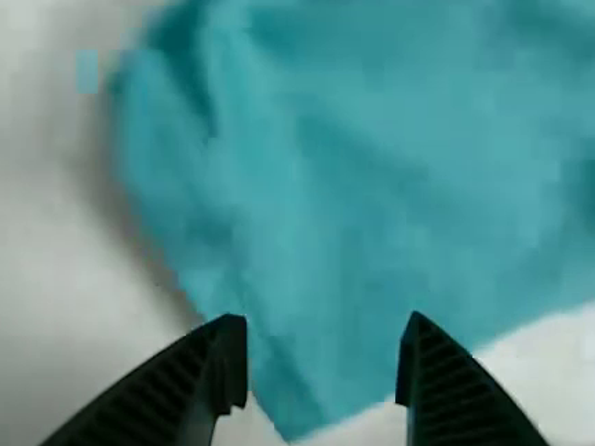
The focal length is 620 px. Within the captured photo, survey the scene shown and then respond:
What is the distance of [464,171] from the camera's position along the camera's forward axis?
0.188 meters

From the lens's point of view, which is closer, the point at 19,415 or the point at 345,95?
the point at 345,95

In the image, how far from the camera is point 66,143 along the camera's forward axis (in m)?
0.172

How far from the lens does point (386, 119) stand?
0.178m

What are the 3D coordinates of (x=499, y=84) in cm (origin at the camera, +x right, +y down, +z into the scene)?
(5.7, -3.9, 18.0)

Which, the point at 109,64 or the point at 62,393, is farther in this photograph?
the point at 62,393

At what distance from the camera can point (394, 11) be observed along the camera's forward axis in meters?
0.167

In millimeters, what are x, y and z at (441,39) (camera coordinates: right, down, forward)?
(39, -49, 172)

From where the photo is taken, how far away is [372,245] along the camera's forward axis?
197mm

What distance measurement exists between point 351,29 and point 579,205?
91 millimetres

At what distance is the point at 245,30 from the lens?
164 millimetres

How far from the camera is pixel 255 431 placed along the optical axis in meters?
0.223

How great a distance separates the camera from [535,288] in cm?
20.8

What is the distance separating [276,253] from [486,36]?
0.084 m

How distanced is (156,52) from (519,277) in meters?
0.133

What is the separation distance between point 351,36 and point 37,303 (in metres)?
0.124

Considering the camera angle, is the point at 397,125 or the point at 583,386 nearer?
the point at 397,125

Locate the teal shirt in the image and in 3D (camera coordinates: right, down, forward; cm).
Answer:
(411, 152), at (3.3, -2.0, 18.2)
